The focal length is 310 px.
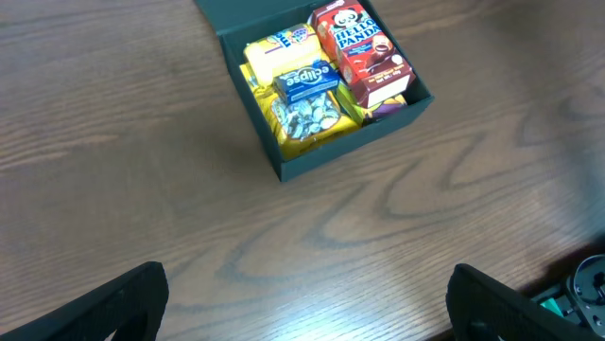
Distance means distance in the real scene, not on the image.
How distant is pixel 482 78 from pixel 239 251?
43.7 centimetres

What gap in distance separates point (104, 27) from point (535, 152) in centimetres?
65.5

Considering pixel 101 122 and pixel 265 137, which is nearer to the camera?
pixel 265 137

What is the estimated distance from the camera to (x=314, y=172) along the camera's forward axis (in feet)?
1.34

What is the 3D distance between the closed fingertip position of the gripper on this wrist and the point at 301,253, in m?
0.29

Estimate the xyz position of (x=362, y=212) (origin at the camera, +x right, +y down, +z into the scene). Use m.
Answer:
(0.074, 0.053, 0.398)

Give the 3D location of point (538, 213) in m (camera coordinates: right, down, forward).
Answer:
(0.318, 0.057, 0.415)

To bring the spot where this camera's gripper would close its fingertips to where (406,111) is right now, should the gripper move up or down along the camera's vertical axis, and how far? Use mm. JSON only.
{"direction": "up", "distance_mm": 106}

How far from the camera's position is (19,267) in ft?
1.16

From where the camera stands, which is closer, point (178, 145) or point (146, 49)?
point (178, 145)

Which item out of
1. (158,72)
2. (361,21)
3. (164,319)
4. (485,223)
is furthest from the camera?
(158,72)

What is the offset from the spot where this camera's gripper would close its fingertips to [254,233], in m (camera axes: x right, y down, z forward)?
(-0.062, 0.043, 0.287)

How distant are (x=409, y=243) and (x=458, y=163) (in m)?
0.14

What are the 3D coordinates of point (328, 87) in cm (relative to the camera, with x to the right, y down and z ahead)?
(2.9, -10.6, 38.8)

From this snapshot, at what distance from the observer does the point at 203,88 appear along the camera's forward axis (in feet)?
1.41

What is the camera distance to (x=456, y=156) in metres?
0.43

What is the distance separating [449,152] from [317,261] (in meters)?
0.24

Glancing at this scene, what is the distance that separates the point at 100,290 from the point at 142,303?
0.01 meters

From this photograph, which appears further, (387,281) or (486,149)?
(486,149)

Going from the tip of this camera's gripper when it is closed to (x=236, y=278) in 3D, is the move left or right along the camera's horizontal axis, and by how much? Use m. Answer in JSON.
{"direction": "left", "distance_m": 0.081}

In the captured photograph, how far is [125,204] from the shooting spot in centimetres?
38.1

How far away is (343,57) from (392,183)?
6.86 inches

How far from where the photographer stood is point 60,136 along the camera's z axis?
0.40 m

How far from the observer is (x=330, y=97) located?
1.301ft

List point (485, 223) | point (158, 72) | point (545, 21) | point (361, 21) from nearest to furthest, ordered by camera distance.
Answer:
point (361, 21), point (485, 223), point (158, 72), point (545, 21)

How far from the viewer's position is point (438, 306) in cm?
37.3

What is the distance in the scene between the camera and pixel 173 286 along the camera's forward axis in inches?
14.15
